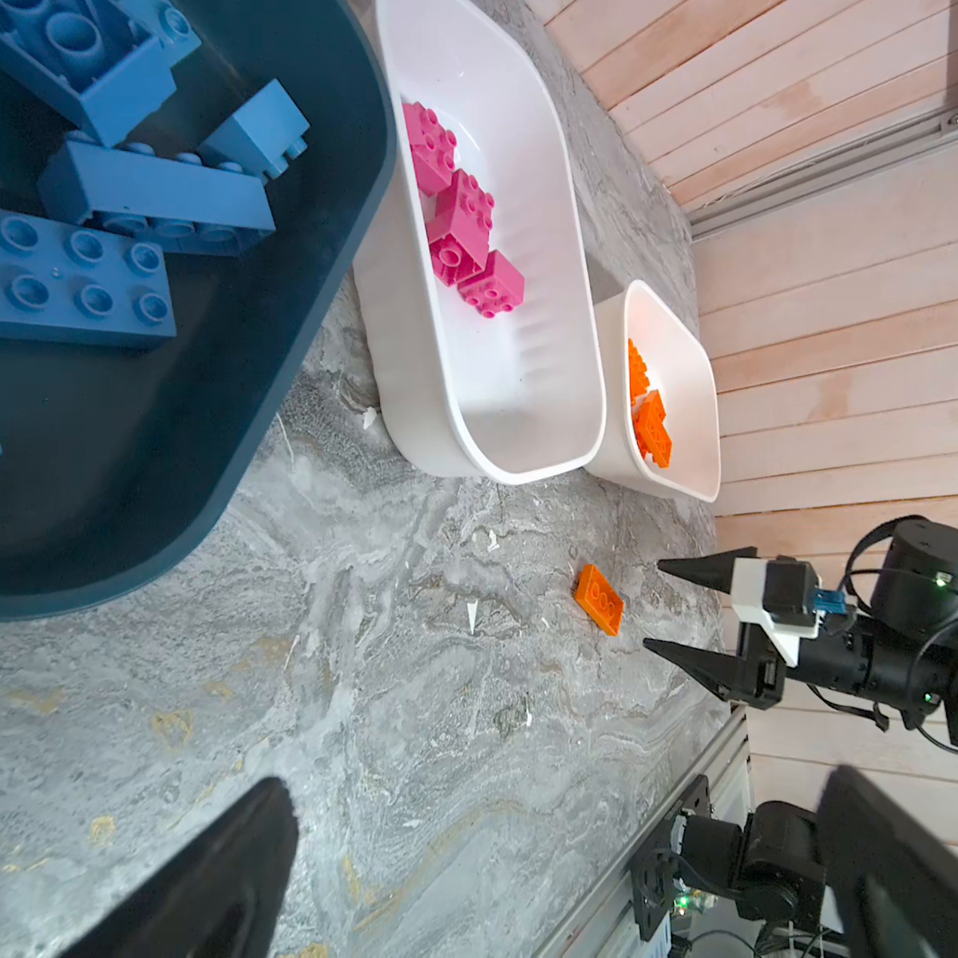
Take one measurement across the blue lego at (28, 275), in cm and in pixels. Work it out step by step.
Physical size ~ 3.5 cm
Edge pixels: (15, 337), (41, 219)
Apparent size = sqrt((41 - 15)**2 + (337 - 219)**2) = 121 px
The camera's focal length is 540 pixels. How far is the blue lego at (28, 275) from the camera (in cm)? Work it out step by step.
Distance = focal length * physical size / apparent size = 540 * 3.5 / 121 = 15.6 cm
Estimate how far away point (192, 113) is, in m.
0.226
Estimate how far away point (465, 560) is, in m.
0.344
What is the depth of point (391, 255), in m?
0.259
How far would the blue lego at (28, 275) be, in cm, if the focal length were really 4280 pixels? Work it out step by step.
Distance = focal length * physical size / apparent size = 4280 * 3.5 / 121 = 123.8 cm
